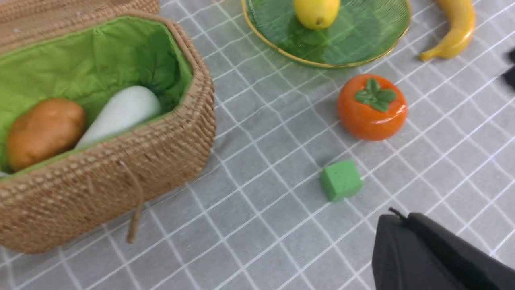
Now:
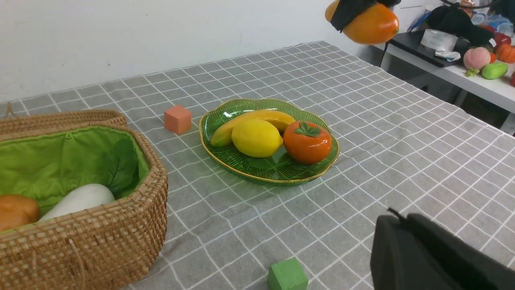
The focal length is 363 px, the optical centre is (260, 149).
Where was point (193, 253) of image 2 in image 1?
[244, 150]
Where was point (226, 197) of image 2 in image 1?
[275, 84]
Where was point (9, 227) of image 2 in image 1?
[59, 138]
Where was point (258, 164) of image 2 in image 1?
[310, 42]
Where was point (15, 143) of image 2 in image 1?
[41, 45]
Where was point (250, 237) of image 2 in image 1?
[302, 131]
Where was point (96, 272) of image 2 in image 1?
[152, 180]
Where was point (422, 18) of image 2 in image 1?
out of view
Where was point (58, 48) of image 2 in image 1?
out of view
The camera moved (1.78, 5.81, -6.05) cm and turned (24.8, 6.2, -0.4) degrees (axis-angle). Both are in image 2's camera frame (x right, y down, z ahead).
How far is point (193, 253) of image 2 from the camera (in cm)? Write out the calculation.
Same point in image 1: (244, 150)
Lens distortion: small
Corrected for the turn = (244, 150) rotated by (-24.8, -6.2, 0.4) degrees = (199, 319)
Parallax in y = 319 - 253 = 66 px
Pixels from centre = 319 - 149 = 170 px
Depth = (focal length × move down - pixels from centre × move ahead) / parallax = (363 × 5.81 - 170 × (-6.05)) / 66 = (2109.03 - (-1028.5)) / 66 = 3137.53 / 66 = 47.5 cm
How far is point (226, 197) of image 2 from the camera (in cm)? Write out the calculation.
Same point in image 1: (275, 84)
Lens distortion: small
Corrected for the turn = (275, 84) rotated by (-24.8, -6.2, 0.4) degrees = (235, 244)
Parallax in y = 244 - 197 = 47 px
Pixels from centre = 244 - 149 = 95 px
Depth = (focal length × move down - pixels from centre × move ahead) / parallax = (363 × 5.81 - 95 × (-6.05)) / 47 = (2109.03 - (-574.75)) / 47 = 2683.78 / 47 = 57.1 cm
